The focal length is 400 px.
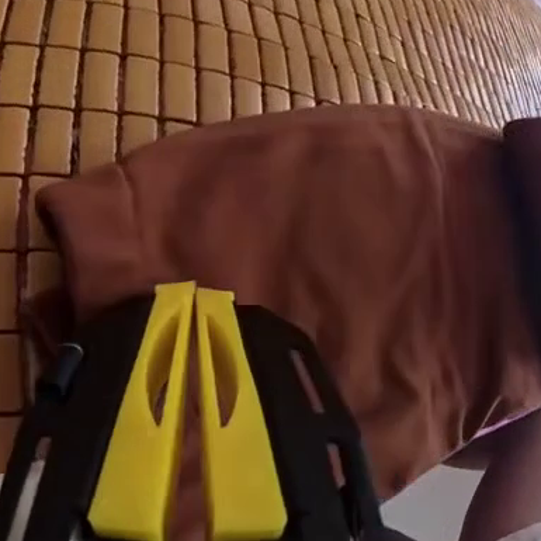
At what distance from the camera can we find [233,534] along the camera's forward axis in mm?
59

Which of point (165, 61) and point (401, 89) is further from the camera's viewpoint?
point (401, 89)

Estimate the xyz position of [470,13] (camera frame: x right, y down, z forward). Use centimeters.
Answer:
(34.3, -41.3, 53.5)

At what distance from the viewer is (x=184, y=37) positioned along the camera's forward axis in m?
0.25

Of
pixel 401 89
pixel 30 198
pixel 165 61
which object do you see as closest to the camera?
pixel 30 198

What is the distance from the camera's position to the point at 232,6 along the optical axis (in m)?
0.28

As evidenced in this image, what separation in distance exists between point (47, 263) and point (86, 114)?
9.3 centimetres

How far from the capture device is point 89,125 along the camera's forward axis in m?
0.21

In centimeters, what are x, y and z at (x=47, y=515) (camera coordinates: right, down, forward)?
(-3.7, 4.2, 5.2)

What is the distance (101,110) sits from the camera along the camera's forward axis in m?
0.21

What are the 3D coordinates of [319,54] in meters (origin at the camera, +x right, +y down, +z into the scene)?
(0.049, -0.190, 0.323)

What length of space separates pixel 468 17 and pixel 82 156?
63.6cm

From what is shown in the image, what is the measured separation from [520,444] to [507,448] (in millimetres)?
24

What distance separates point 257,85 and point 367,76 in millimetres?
137

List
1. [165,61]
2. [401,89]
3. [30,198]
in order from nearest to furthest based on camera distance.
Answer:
[30,198] < [165,61] < [401,89]

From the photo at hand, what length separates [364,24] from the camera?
1.220 ft

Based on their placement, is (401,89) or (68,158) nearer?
(68,158)

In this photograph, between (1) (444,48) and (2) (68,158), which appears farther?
(1) (444,48)

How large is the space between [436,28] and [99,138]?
1.586 feet

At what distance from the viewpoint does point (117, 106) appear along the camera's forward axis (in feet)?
0.71

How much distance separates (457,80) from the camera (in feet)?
1.53

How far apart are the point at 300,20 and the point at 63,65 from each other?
22.2 centimetres

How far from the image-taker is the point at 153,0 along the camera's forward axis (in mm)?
242
